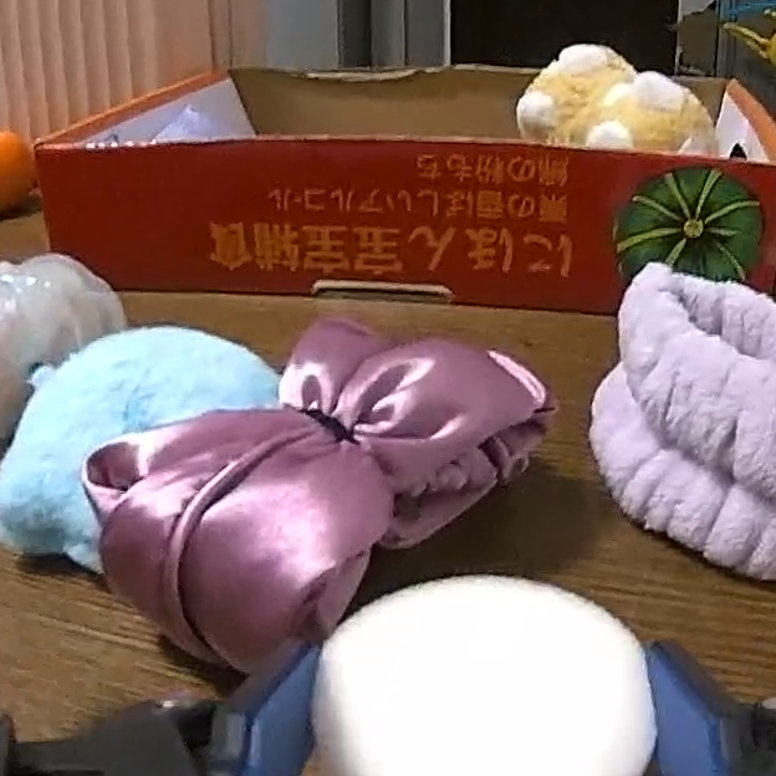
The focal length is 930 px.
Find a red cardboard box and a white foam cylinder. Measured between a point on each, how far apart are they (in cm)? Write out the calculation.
Red cardboard box: at (367, 182), depth ≈ 34.8 cm
White foam cylinder: at (484, 715), depth ≈ 12.1 cm
Difference in the image plane ≈ 14.5 cm
Depth difference = 34.8 − 12.1 = 22.7 cm
Straight-line distance = √(difference in the image plane² + depth difference²) = √(14.5² + 22.7²) = 26.9 cm
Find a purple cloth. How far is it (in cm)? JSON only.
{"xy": [243, 524], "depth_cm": 17.2}
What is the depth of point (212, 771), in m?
0.09
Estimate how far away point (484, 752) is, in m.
0.12
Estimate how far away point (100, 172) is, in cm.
35.9
